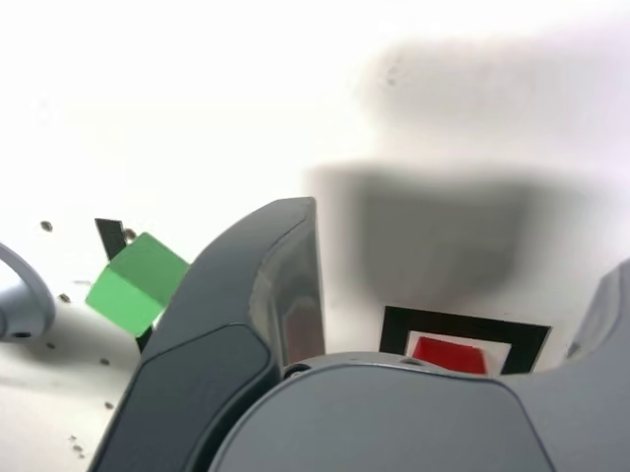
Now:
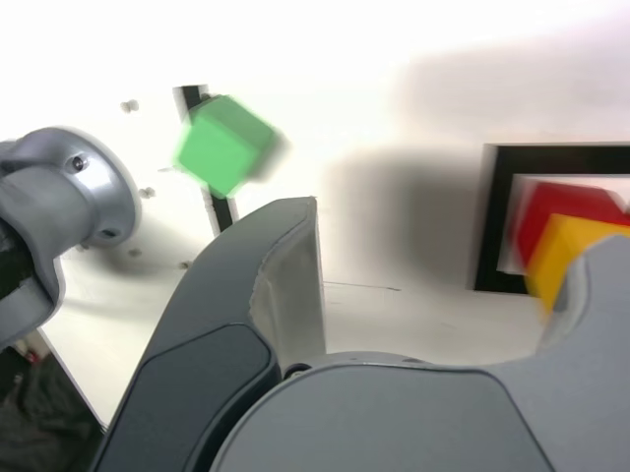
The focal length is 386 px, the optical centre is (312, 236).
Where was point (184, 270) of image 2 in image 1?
[102, 365]
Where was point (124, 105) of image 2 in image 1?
[43, 224]
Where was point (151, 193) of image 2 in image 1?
[66, 299]
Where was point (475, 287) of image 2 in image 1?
hidden
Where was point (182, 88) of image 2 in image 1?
[98, 222]
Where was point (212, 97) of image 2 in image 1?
[127, 232]
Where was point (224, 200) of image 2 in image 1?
hidden
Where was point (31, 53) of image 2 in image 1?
out of view
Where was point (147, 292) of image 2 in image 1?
[64, 378]
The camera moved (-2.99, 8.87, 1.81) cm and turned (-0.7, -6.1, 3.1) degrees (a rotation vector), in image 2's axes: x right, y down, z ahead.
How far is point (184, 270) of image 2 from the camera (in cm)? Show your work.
Match in image 1: (102, 365)
Lens distortion: small
Corrected for the turn = (102, 365) rotated by (0.7, 6.1, -3.1) degrees = (160, 363)
Shift in y = 363 - 270 = 93 px
Pixels from centre = 363 - 236 = 127 px
Depth = (focal length × move down - pixels from centre × move ahead) / shift = (386 × 8.87 - 127 × 1.81) / 93 = (3423.82 - 229.87) / 93 = 3193.95 / 93 = 34.3 cm
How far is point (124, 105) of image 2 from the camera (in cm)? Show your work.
Match in image 1: (43, 224)
Lens distortion: small
Corrected for the turn = (43, 224) rotated by (0.7, 6.1, -3.1) degrees = (100, 233)
Shift in y = 233 - 105 = 128 px
Pixels from centre = 233 - 236 = -3 px
Depth = (focal length × move down - pixels from centre × move ahead) / shift = (386 × 8.87 - (-3) × 1.81) / 128 = (3423.82 - (-5.43)) / 128 = 3429.25 / 128 = 26.8 cm
